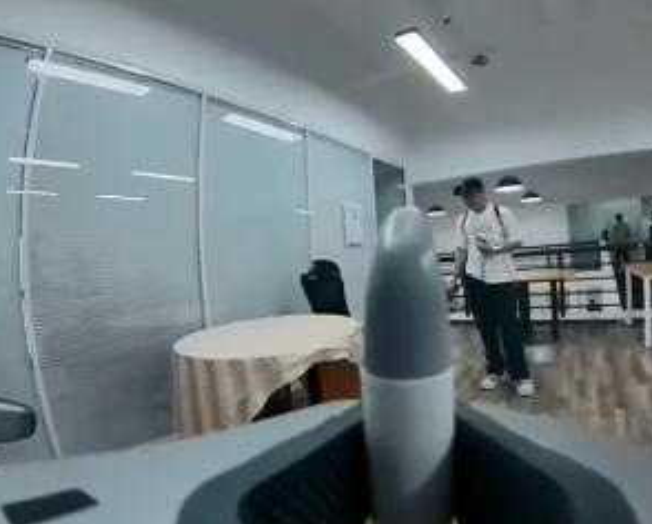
depth of the surface at 564,323: 11.6 ft
distance camera to the surface at 375,156: 13.2 ft
the surface at 544,189 depth value: 14.9 ft
deeper of the surface at 151,98 and the surface at 318,254: the surface at 318,254
the surface at 138,300 z distance from camera: 6.7 ft
estimated 3D distance, the surface at 318,254 to the surface at 564,323: 10.5 ft
lens-to-surface at 278,303 distance: 9.4 ft
line length the surface at 151,98 to the surface at 278,303: 5.8 ft
